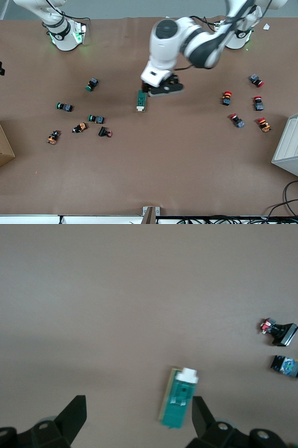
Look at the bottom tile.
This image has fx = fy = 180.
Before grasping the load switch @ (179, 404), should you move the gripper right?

yes

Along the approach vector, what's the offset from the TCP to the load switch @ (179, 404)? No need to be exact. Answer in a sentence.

In the gripper's forward direction, the gap from the tips to the load switch @ (179, 404) measures 8 in.

